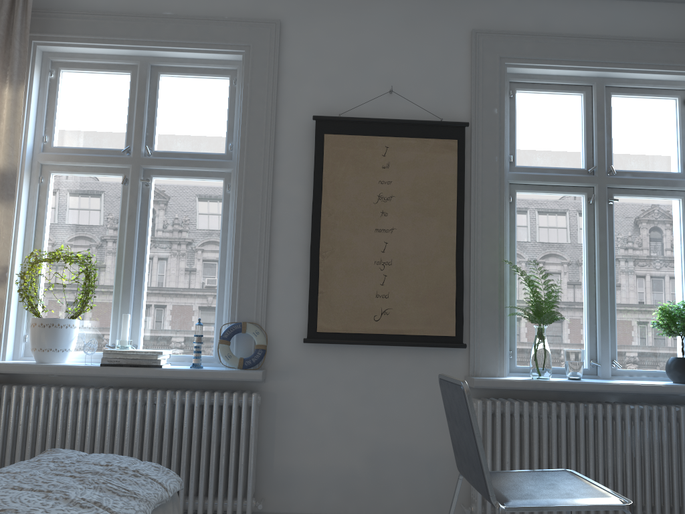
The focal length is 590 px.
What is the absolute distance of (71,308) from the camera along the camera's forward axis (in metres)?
3.00

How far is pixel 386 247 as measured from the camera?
2918 mm

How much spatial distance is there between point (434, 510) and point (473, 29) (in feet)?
7.94

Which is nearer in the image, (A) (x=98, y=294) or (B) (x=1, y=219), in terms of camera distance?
(B) (x=1, y=219)

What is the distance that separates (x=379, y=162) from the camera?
296 cm

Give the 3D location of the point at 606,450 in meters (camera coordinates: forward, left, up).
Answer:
(2.77, -1.23, -0.85)

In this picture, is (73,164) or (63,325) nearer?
(63,325)

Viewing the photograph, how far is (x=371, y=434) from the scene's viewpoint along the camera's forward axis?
285 cm

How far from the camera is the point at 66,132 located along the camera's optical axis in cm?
310

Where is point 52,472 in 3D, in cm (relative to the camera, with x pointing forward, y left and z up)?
(130, 64, -45)

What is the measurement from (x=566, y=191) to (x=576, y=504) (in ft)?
5.99

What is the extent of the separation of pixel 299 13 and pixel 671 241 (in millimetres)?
2293

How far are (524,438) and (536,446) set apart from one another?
0.22ft

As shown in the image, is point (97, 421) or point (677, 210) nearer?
point (97, 421)

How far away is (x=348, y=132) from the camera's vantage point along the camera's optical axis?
2.97 m

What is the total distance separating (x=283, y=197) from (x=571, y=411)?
1.71 metres

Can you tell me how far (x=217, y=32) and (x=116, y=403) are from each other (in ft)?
6.25

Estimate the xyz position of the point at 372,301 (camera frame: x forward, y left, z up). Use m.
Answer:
(2.89, -0.15, -0.16)

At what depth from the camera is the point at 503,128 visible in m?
3.04

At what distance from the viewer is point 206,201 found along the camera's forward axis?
10.1 ft

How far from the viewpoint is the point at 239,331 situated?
2.83 metres
